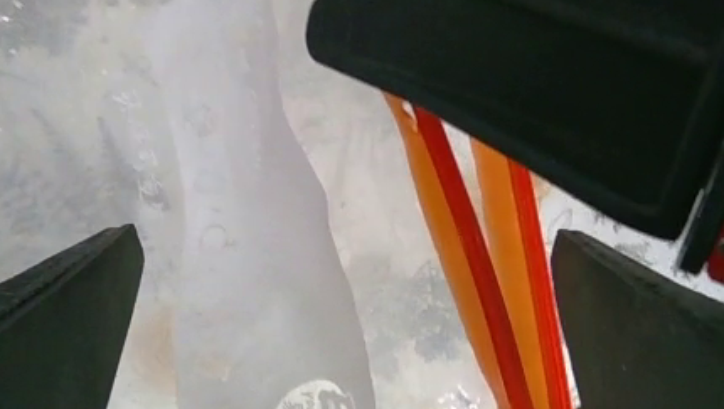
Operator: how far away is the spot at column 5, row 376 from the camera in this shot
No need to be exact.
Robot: 9 centimetres
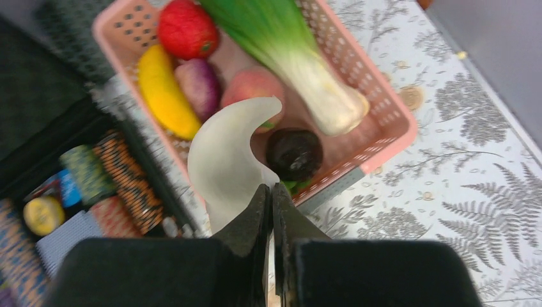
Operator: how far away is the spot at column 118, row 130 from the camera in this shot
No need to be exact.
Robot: 35 centimetres
